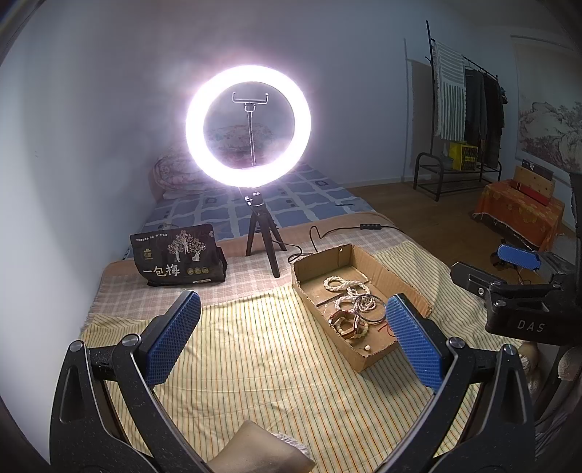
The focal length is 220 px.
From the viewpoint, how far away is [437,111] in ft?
4.747

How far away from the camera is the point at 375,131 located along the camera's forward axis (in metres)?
1.827

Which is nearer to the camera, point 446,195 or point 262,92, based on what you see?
point 262,92

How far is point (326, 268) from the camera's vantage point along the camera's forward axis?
0.518 meters

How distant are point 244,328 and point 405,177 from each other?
2286 millimetres

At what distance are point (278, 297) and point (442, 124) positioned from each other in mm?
2013

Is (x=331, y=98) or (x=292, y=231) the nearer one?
(x=292, y=231)

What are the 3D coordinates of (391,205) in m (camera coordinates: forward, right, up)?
(1.666, 0.805, 0.193)

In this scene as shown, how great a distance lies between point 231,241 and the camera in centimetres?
68.4

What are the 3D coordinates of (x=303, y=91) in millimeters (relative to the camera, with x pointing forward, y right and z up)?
(1514, 95, 1083)

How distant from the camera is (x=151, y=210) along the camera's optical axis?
3.413 ft

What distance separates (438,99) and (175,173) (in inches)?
82.70

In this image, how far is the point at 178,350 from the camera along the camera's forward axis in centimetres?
7.8

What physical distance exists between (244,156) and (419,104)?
225.5cm

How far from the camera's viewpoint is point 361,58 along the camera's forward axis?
57.40 inches

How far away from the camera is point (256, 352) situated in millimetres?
351

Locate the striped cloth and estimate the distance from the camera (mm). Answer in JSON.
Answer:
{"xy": [255, 364], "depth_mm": 329}

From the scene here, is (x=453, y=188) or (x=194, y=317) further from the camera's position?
(x=453, y=188)
